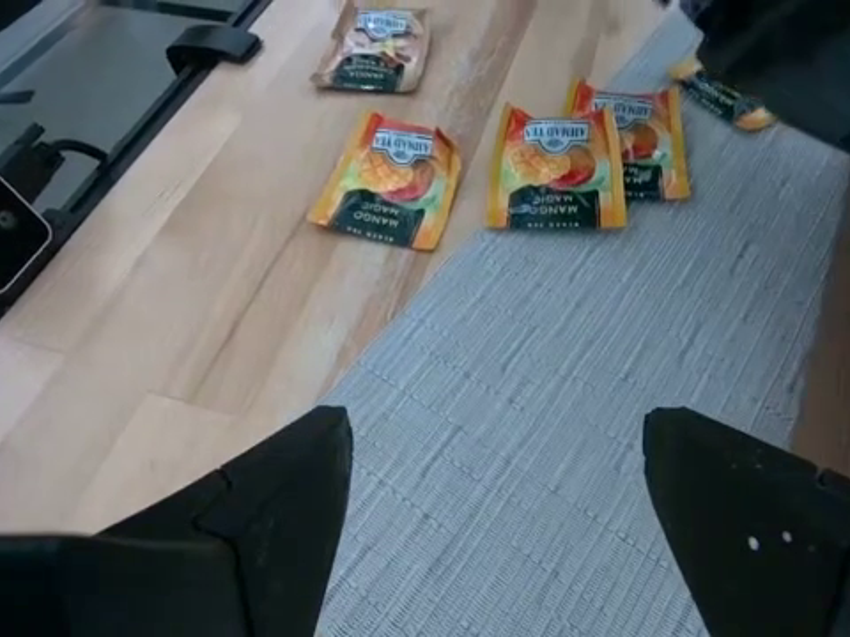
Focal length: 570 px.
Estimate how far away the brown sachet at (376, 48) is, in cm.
36.6
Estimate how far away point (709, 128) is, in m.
0.303
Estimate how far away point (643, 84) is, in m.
0.325
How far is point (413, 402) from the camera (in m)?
0.229
